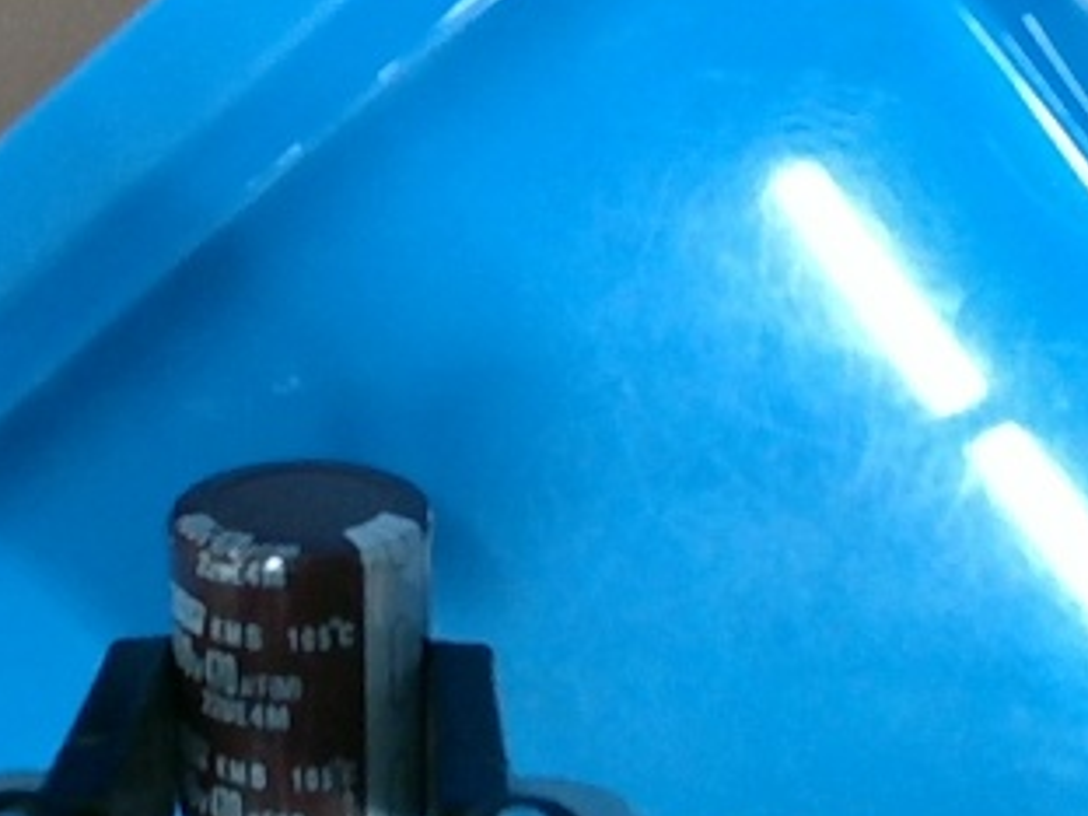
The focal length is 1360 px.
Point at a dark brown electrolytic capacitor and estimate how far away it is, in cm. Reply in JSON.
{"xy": [295, 691], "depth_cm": 13.9}
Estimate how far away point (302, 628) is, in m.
0.138
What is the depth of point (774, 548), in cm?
17.4
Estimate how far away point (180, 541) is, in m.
0.143
